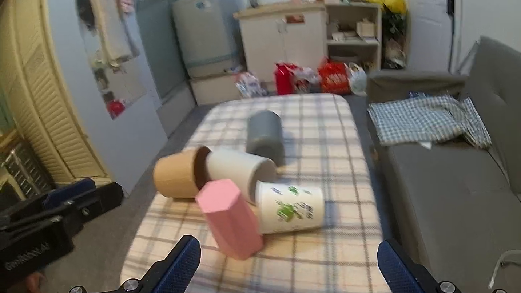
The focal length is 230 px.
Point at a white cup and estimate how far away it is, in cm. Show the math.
Pixel: (285, 207)
Opposite edges: (258, 208), (324, 201)
Span in the image = sqrt((324 - 258)^2 + (208 - 201)^2) = 66 px
Actual span ≈ 8.1 cm
Depth = focal length * actual span / span in the image = 230 * 8.1 / 66 = 28.2 cm
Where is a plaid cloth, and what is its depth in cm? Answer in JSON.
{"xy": [442, 118], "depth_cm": 73.0}
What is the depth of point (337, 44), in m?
1.731
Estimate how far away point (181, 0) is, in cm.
127.1
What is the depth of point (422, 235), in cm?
48.0
